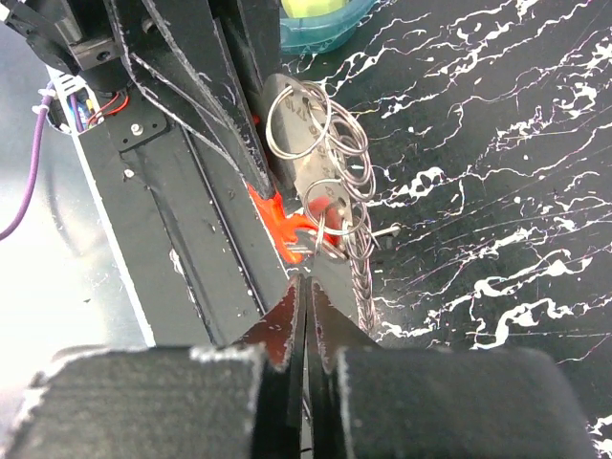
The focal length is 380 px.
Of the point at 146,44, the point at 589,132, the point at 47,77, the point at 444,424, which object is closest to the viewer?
the point at 444,424

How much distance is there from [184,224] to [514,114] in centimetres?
39.0

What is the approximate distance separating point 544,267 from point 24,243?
0.588 meters

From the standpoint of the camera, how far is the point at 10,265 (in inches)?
17.42

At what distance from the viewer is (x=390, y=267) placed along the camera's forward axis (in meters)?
0.397

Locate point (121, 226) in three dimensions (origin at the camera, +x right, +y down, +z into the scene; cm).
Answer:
(-21.8, -0.9, 43.3)

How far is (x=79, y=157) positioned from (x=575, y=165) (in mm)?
569

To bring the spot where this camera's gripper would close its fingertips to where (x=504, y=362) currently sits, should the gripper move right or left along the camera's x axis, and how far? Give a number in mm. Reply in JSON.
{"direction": "right", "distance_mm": 19}

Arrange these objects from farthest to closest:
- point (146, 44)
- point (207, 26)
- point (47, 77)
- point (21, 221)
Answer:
point (47, 77), point (21, 221), point (146, 44), point (207, 26)

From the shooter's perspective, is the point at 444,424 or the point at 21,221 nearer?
the point at 444,424

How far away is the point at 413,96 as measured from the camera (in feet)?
1.401

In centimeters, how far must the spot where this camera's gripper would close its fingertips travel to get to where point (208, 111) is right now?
7.9

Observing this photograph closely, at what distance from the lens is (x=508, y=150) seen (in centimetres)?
40.5

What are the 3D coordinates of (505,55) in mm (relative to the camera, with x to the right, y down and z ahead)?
(224, -203, 424)

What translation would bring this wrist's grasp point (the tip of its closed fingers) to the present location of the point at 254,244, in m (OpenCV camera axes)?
(-0.060, -0.007, 0.273)

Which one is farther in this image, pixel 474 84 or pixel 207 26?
pixel 474 84

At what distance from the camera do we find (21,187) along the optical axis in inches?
18.07

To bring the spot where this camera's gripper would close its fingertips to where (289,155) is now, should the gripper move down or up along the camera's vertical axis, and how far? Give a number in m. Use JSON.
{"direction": "up", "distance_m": 0.049}

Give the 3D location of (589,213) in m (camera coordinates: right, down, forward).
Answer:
(0.291, -0.021, 0.385)

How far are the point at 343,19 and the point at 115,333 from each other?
1.343 feet

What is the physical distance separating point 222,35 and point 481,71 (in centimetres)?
39.3

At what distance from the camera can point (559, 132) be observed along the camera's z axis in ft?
1.321

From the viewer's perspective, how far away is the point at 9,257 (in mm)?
444

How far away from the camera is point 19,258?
0.443 metres

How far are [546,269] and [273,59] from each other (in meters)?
0.367

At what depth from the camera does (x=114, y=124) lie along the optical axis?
451 mm
